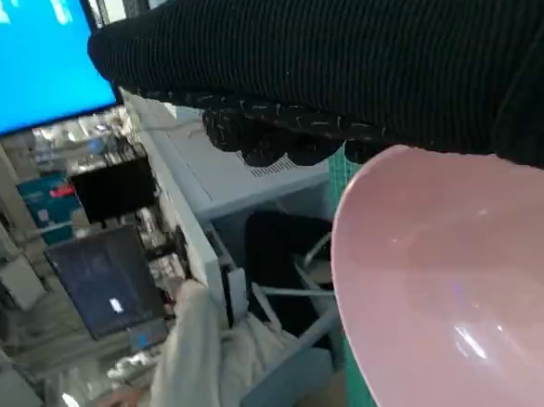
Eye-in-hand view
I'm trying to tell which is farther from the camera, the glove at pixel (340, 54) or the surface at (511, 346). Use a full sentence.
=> In this photo, of the glove at pixel (340, 54) and the surface at (511, 346), the more distant one is the surface at (511, 346).
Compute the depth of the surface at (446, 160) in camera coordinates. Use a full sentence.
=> The camera sees the surface at (446, 160) at a depth of 0.130 metres.
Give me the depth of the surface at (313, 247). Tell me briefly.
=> The surface at (313, 247) is at a depth of 1.338 metres.
